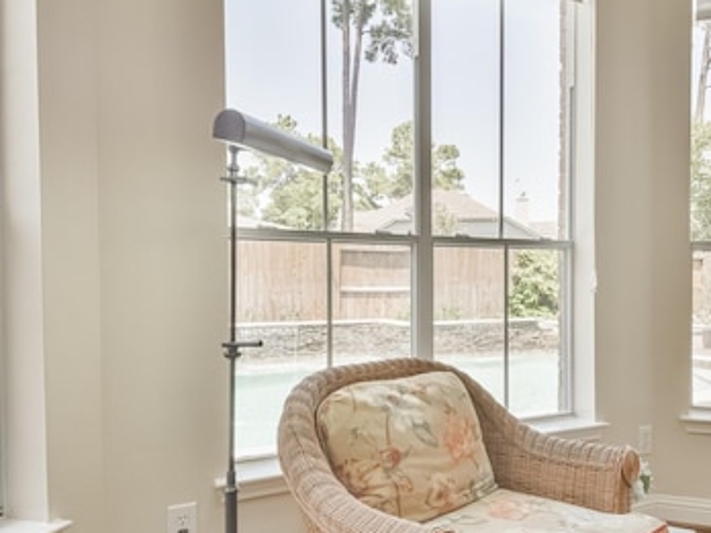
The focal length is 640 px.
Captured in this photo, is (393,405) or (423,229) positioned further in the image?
(423,229)

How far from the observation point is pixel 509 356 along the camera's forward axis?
8.50 ft

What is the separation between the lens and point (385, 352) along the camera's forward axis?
2.36 meters

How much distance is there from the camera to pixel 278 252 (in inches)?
85.7

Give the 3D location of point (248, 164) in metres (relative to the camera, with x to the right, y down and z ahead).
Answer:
(-0.34, -0.33, 2.15)

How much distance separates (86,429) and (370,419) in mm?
767

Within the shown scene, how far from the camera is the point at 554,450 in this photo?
1866 millimetres

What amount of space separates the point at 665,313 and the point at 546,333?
0.58m

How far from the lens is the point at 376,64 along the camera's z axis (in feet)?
7.72

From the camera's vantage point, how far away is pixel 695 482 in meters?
2.72

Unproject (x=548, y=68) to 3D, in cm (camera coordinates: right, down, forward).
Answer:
(83, -85, 271)

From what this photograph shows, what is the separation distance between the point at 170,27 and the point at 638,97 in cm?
196

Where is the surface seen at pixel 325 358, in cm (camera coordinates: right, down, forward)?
(-10, 32, 225)

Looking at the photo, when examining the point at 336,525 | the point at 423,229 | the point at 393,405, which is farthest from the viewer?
the point at 423,229

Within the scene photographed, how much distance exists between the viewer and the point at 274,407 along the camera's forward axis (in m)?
2.18

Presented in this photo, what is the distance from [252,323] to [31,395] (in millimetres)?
667

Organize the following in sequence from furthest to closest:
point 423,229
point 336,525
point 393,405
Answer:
point 423,229
point 393,405
point 336,525

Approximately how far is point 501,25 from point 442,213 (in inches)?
32.7

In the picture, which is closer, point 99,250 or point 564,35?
point 99,250

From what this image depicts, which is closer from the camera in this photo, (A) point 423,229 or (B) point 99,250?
(B) point 99,250

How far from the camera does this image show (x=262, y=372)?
7.05 feet

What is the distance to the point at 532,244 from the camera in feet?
8.65

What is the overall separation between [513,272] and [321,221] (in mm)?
867
